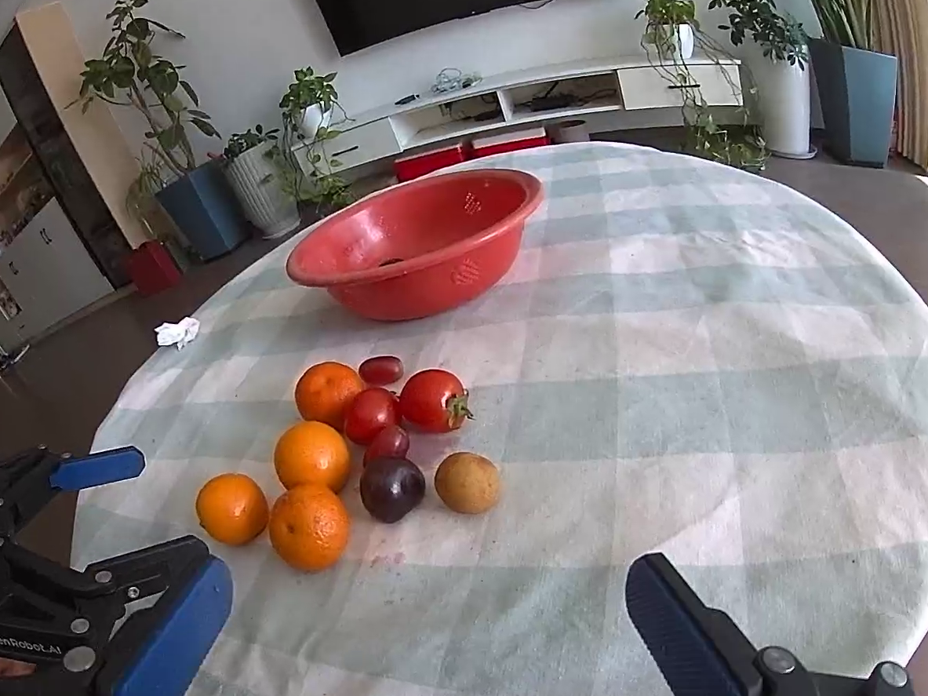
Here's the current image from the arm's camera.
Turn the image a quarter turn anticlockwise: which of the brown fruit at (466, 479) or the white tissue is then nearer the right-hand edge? the brown fruit
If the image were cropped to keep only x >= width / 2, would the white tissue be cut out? yes
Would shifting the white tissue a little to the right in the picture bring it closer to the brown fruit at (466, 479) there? yes
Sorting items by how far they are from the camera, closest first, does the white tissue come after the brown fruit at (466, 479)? yes
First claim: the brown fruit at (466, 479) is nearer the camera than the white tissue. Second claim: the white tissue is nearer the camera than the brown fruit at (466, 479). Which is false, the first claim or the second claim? the second claim
